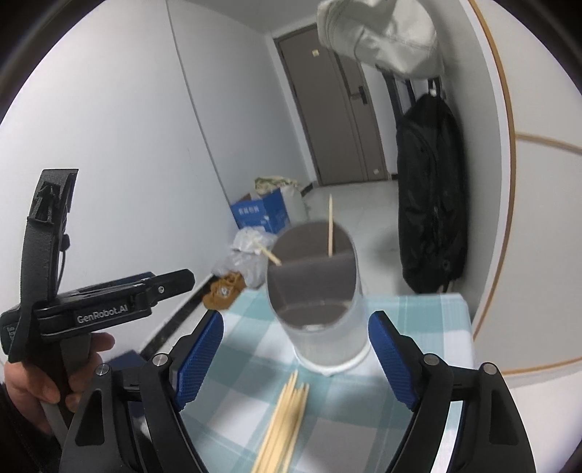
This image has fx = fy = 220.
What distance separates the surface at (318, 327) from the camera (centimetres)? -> 22.5
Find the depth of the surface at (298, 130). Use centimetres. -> 231.5
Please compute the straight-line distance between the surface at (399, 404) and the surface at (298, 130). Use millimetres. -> 2643
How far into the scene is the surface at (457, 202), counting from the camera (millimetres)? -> 348
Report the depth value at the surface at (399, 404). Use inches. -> 7.9
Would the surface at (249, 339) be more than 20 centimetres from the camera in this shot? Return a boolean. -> true
